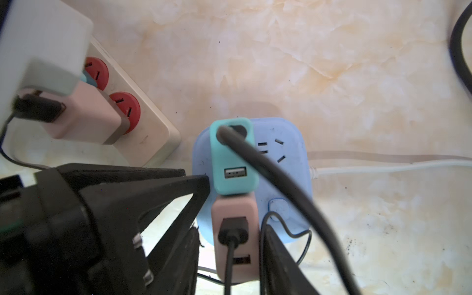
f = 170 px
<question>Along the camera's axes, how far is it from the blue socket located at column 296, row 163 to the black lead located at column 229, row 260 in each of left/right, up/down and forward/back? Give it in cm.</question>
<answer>Left: 5.6 centimetres, down: 3.3 centimetres, back: 6.4 centimetres.</answer>
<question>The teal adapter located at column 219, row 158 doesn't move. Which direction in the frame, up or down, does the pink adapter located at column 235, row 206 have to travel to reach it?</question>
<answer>Up.</answer>
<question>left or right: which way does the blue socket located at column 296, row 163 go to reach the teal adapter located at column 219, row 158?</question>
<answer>Left.</answer>
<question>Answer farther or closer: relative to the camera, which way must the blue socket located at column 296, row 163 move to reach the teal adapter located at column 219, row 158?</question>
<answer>Closer.</answer>
